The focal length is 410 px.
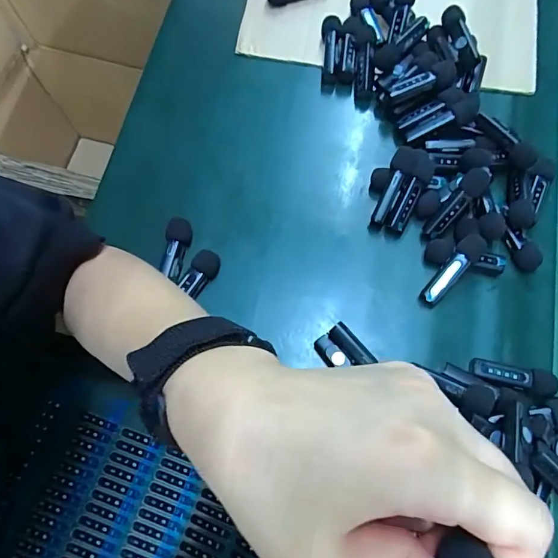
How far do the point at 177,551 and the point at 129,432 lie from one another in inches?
3.53

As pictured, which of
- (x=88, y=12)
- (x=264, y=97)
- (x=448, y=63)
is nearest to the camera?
(x=448, y=63)

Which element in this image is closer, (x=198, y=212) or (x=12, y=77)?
(x=198, y=212)

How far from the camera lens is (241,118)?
0.41 m

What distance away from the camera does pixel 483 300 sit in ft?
1.08

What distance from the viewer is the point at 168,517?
0.950ft

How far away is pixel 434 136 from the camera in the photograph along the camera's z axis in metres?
0.37

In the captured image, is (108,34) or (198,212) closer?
(198,212)

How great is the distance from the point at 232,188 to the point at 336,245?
0.352 ft

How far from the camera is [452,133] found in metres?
0.37

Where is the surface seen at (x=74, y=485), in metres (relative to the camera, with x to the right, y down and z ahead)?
(-0.145, 0.150, 0.301)

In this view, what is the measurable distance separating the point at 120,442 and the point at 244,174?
0.24 m

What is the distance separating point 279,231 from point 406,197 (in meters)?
0.11

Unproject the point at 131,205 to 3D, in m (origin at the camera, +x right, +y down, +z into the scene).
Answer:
(-0.123, -0.061, 0.367)

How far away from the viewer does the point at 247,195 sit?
0.38 metres

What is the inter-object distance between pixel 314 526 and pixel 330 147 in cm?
34.6

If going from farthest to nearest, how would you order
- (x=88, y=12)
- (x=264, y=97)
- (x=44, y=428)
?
(x=88, y=12) → (x=264, y=97) → (x=44, y=428)

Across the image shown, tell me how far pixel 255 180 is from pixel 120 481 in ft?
0.87

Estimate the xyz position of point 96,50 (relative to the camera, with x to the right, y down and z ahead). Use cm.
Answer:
(-29.3, -37.1, 72.9)

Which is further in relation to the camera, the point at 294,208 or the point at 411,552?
the point at 294,208

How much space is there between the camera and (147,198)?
1.215ft

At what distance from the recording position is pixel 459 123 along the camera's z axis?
1.204 ft

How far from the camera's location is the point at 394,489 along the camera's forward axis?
9.8 cm
